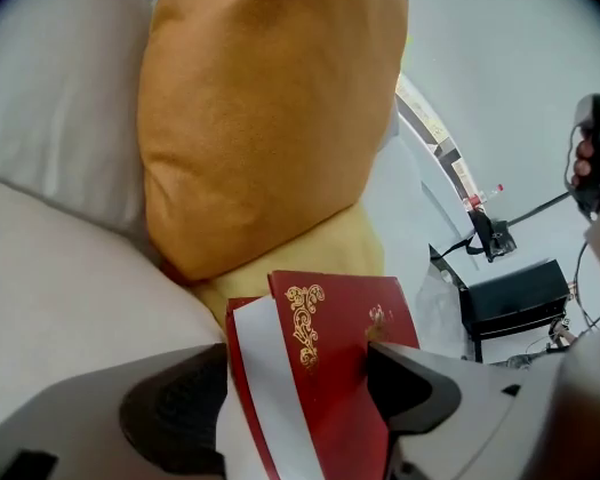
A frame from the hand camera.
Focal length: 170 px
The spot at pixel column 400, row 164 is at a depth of 0.428 m.
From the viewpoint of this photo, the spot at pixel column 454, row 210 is 0.693 m away.
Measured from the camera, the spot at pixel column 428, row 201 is 0.705 m away.
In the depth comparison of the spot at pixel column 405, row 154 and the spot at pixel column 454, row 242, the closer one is the spot at pixel column 405, row 154.
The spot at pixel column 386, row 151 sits 0.427 m from the camera.
